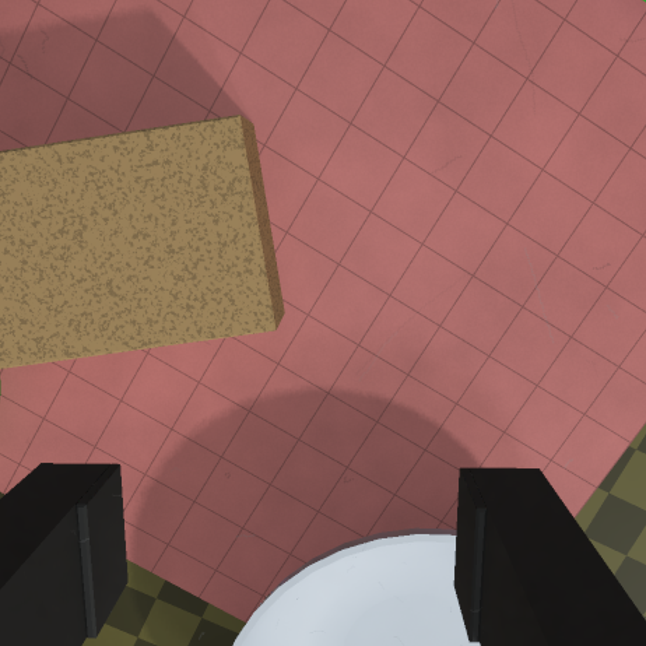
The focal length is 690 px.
How far away from the viewer does point column 600, row 151 sit? Reply in plain English.
From where the picture was taken, point column 600, row 151 is about 25.9 cm away.
How far away from the viewer does point column 375, row 374 sit? Reply in plain English.
From where the picture was taken, point column 375, row 374 is about 27.9 cm away.
How far away from the viewer does the box at pixel column 111, row 245 sit? Reply in plain English.
From where the picture was taken, the box at pixel column 111, row 245 is about 23.6 cm away.
How far away from the viewer does point column 102, row 235 sit? Reply in plain English.
From where the picture was taken, point column 102, row 235 is about 23.5 cm away.
How far away from the viewer does point column 404, row 10 sit? Reply in plain English.
From where the picture was taken, point column 404, row 10 is about 25.2 cm away.
How far away from the viewer does point column 418, row 592 sit? Reply in plain English.
From where the picture was taken, point column 418, row 592 is about 29.3 cm away.
Camera-to-point column 594, row 270 range? Reply in plain English.
Relative to the camera, point column 594, row 270 sits at a depth of 26.8 cm.
